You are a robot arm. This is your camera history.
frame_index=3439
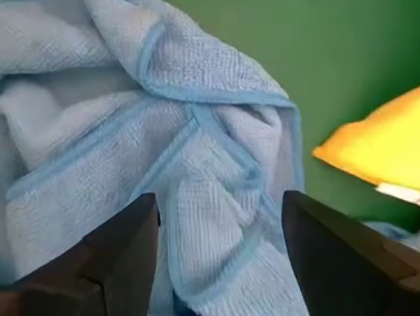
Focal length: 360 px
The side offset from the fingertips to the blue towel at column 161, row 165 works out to 0.8 inches to the left.
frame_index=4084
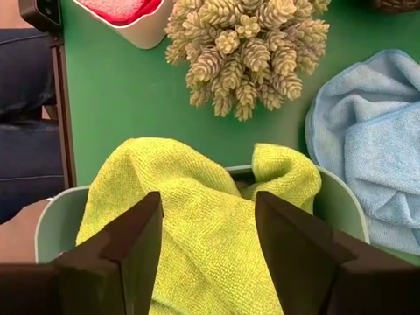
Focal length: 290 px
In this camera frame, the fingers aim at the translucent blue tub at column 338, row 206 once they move down.
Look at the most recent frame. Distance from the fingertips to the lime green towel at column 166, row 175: 4.1 inches.
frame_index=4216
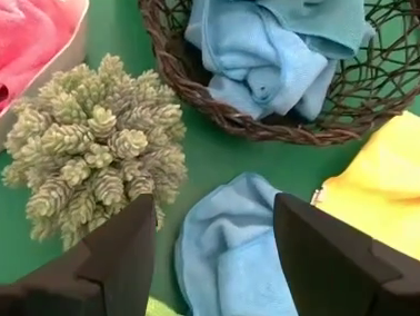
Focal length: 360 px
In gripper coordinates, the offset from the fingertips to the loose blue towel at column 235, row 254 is 1.4 inches to the right, 6.0 inches down and 7.4 inches forward.
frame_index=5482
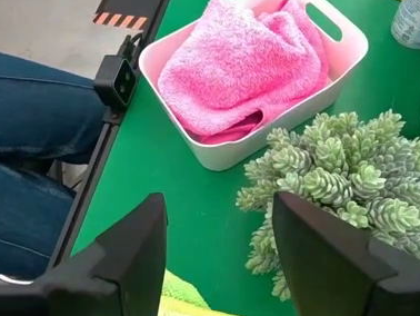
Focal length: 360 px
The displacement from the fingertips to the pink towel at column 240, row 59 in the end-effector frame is 1.6 inches to the right, 0.8 inches up and 9.4 inches forward.
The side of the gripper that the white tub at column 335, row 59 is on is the right.
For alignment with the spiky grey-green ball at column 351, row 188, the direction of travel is right.
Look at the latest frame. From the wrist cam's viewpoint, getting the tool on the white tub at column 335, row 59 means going up.
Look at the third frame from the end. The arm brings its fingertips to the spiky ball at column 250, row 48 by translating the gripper 1.6 inches to the right, 2.3 inches up and 5.4 inches forward.
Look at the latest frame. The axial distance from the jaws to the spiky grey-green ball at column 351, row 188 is 4.4 inches.
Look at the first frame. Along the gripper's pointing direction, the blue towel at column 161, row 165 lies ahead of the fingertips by 1.6 inches.
